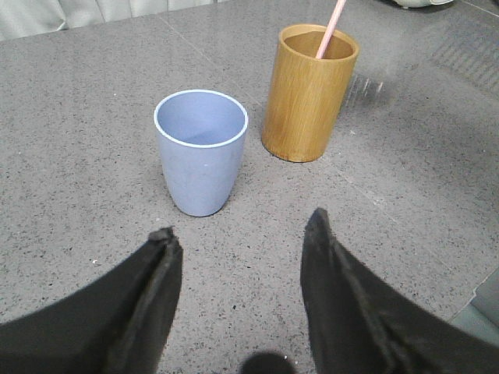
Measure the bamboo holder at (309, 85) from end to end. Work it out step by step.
Physical size ≈ 15.0 cm
Edges: (298, 161), (322, 25)
Apparent size = sqrt((322 - 298)^2 + (161 - 25)^2) = 138 px
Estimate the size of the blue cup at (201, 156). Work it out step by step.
Physical size ≈ 11.9 cm
Edges: (201, 89), (201, 216)
Apparent size = 216 - 89 = 127 px
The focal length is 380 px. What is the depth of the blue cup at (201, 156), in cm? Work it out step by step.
Distance = focal length * physical size / apparent size = 380 * 11.9 / 127 = 35.6 cm
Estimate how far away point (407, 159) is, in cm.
47.1
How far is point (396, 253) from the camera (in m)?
0.369
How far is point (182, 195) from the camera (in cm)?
34.5
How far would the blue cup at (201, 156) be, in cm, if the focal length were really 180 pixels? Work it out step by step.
Distance = focal length * physical size / apparent size = 180 * 11.9 / 127 = 16.9 cm
